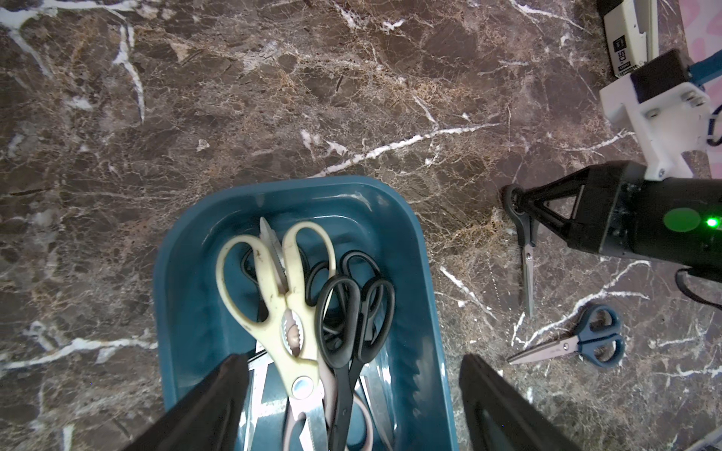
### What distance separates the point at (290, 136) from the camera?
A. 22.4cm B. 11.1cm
A

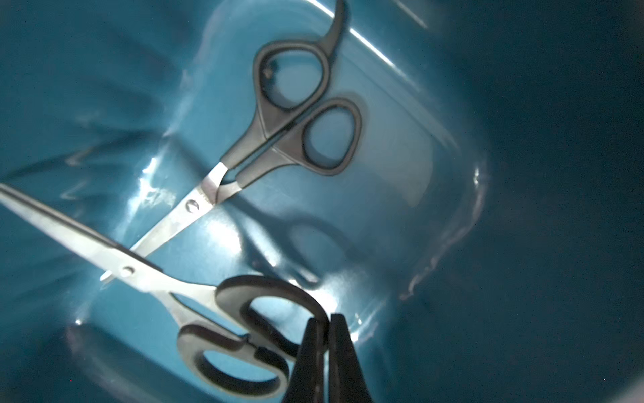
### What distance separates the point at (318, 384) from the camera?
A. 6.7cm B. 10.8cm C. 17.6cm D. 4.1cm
A

